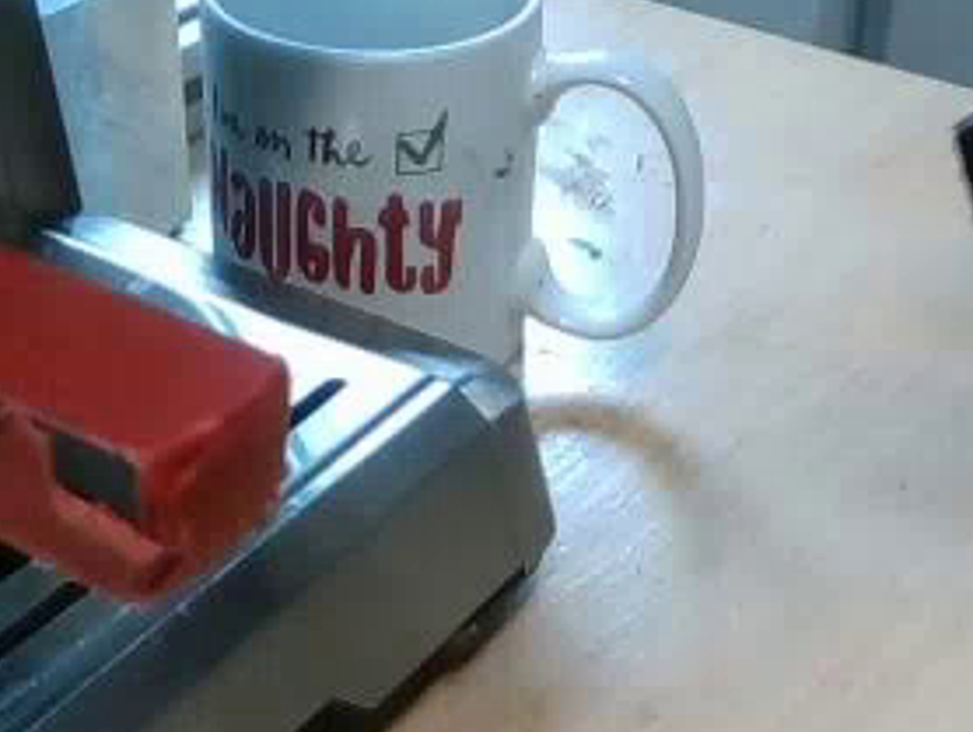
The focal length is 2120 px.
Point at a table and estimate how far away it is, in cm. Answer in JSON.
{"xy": [852, 677], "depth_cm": 44.6}
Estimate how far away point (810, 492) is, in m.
0.500
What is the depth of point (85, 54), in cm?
53.1
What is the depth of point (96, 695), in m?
0.355
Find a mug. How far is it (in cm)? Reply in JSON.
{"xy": [369, 148], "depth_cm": 47.5}
